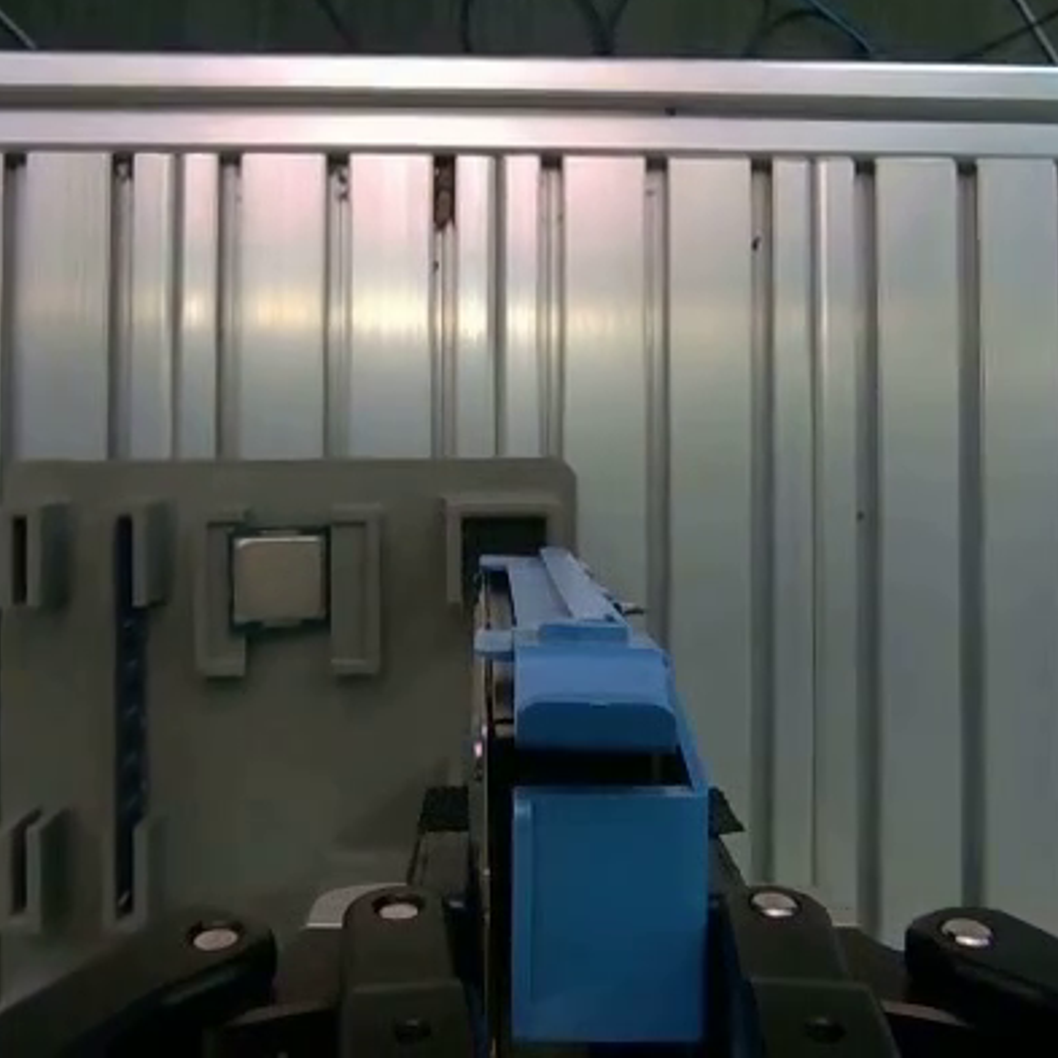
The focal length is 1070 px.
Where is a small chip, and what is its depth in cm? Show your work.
Pixel: (281, 577)
Opposite edges: (232, 578), (327, 578)
Size in pixels = 327 - 232 = 95 px
Real size ≈ 3.3 cm
Distance = focal length · real size / size in pixels = 1070 · 3.3 / 95 = 37.2 cm
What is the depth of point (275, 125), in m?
0.40
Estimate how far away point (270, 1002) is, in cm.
10.4
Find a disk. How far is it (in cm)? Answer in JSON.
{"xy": [572, 800], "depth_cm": 11.3}
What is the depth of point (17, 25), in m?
1.23
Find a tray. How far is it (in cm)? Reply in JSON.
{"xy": [76, 685], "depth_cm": 38.2}
